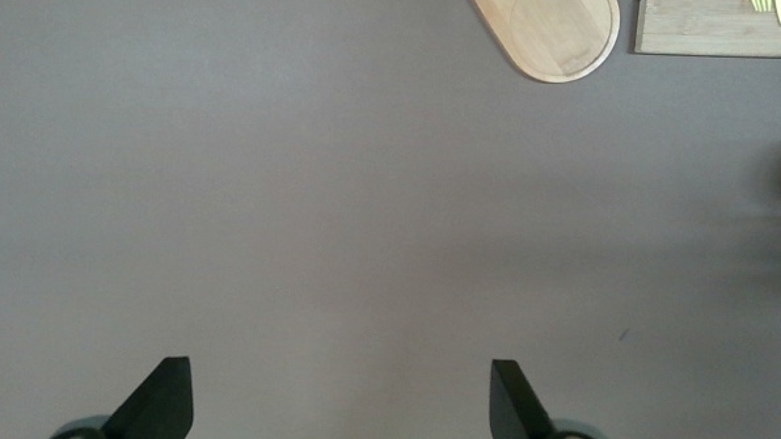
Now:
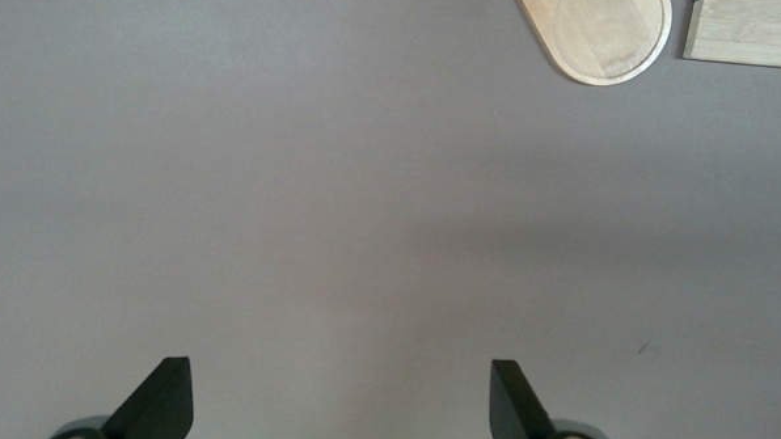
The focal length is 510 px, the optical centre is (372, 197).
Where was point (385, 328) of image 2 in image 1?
[373, 327]
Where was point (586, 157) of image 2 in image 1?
[552, 151]
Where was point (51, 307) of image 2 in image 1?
[53, 324]
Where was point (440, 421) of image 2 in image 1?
[433, 417]
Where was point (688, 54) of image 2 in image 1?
[638, 48]
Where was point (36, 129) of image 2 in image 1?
[34, 154]
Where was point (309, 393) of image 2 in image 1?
[304, 396]
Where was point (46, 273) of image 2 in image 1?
[47, 291]
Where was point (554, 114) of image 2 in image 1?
[519, 112]
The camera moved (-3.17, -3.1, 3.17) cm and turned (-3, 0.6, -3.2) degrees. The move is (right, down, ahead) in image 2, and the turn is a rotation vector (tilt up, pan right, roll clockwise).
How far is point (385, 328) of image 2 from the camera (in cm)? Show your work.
Same point in image 1: (373, 327)
Lens distortion: small
With the camera's turn undone = (373, 327) rotated by (3, -0.6, 3.2) degrees = (361, 299)
Shift in y = 299 - 328 = -29 px
Pixels from centre = 299 - 197 = 102 px
Depth = (focal length * move down - pixels from centre * move ahead) / shift = (510 * (-3.1) - 102 * 3.17) / (-29) = (-1581 - 323.34) / (-29) = -1904.34 / (-29) = 65.7 cm
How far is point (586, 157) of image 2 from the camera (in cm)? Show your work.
Same point in image 1: (552, 151)
Lens distortion: small
With the camera's turn undone = (552, 151) rotated by (3, -0.6, 3.2) degrees = (550, 134)
Shift in x = 550 - 586 = -36 px
Pixels from centre = 550 - 372 = 178 px
Depth = (focal length * move right - pixels from centre * move ahead) / shift = (510 * (-3.17) - 178 * 3.17) / (-36) = (-1616.7 - 564.26) / (-36) = -2180.96 / (-36) = 60.6 cm
